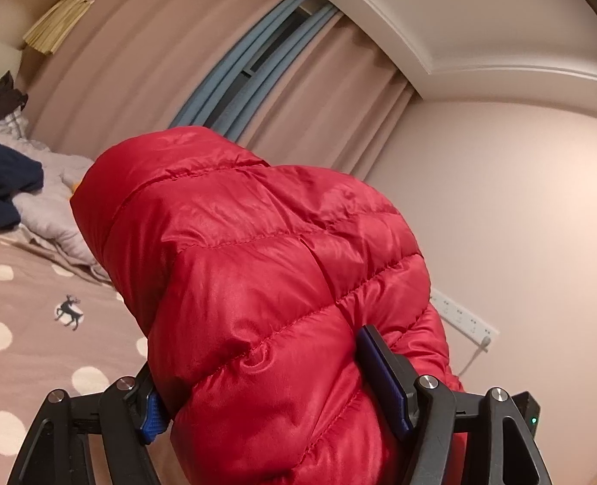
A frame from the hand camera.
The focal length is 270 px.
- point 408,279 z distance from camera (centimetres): 13.1
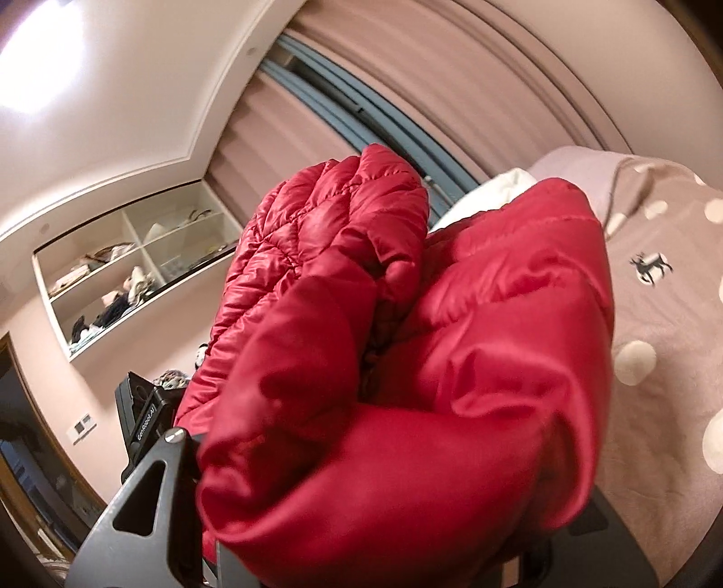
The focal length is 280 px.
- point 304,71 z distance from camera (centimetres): 139.1
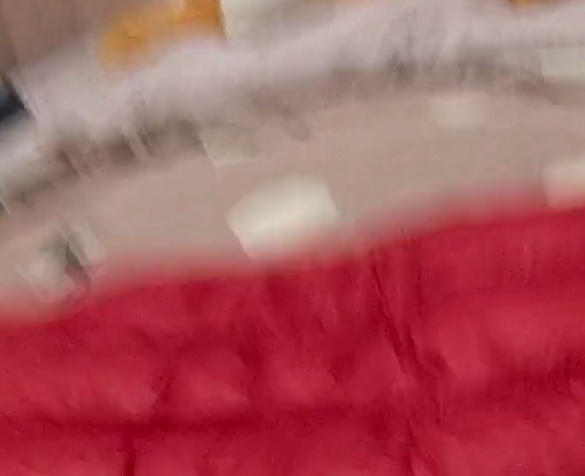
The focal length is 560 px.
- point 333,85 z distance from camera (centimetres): 50.5
